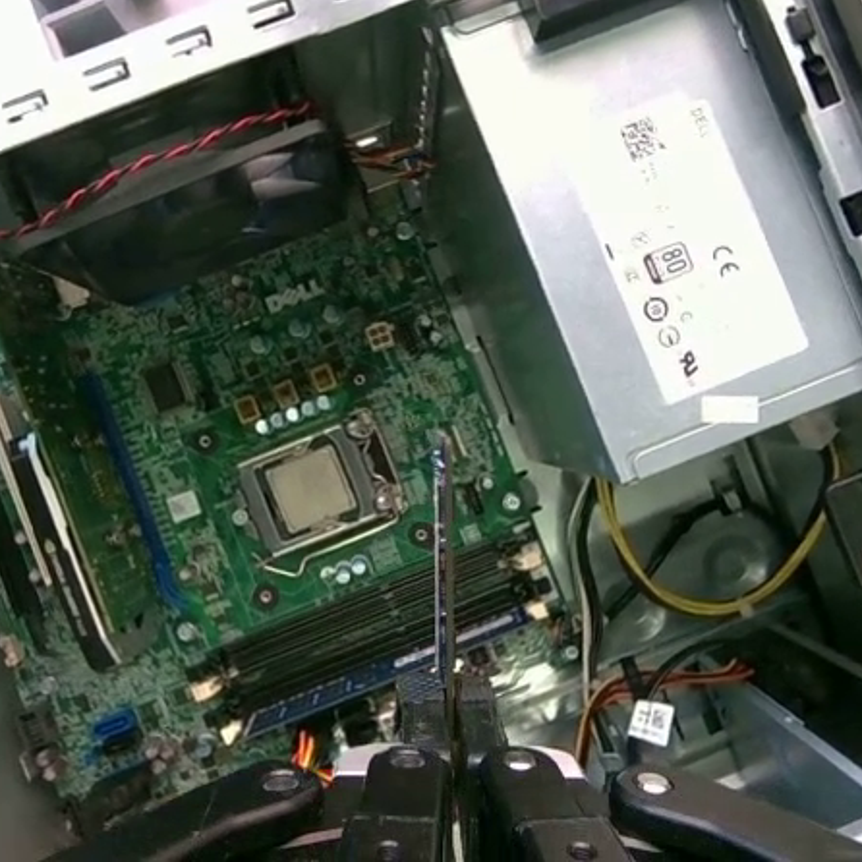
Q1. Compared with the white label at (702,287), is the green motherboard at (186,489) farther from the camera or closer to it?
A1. farther

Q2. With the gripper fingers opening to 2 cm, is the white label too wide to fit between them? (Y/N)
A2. Y

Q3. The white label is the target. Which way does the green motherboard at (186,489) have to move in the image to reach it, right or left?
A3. right

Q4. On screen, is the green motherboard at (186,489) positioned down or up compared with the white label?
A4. down

